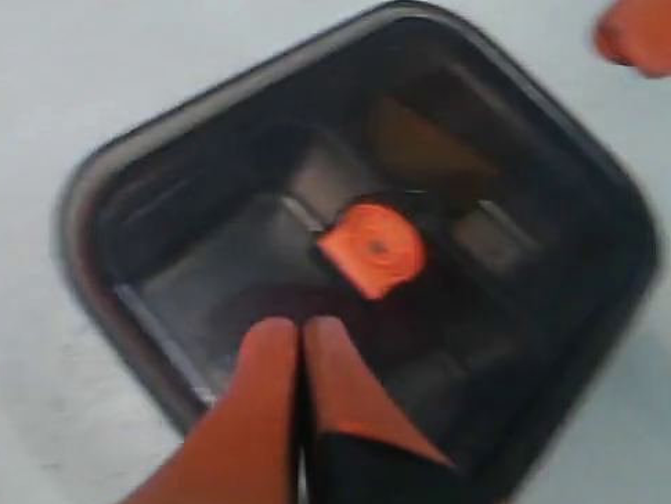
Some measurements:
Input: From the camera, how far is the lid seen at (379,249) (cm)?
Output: 25
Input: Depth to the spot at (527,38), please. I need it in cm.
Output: 45
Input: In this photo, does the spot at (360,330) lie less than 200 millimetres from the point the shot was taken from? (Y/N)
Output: N
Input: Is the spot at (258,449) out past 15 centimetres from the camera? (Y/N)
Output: N
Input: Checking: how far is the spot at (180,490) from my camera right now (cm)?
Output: 7
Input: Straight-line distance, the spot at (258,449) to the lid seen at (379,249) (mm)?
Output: 175
